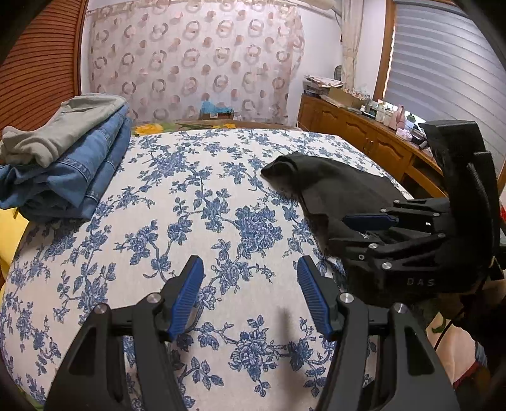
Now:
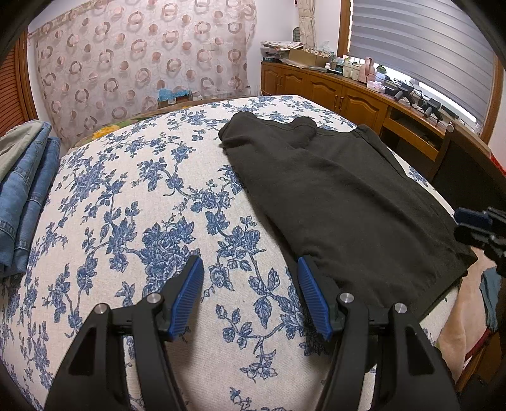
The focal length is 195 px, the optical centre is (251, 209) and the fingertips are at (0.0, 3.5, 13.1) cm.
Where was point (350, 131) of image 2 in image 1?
[377, 174]
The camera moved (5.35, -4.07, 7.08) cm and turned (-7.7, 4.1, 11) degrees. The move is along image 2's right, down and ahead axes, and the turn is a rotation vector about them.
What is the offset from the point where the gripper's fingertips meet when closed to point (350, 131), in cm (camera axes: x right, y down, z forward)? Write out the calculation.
Match in image 1: (377, 174)
Lens distortion: too large to triangulate
Depth by eye ≈ 26.1 cm
Right of the camera ≈ 15.6 cm
Down from the camera ≈ -12.3 cm
From the fingertips = (right, down, depth) − fingertips = (15.6, -12.3, 26.1) − (0.0, 3.5, 13.1) = (15.6, -15.8, 13.0) cm
Between the fingers? no
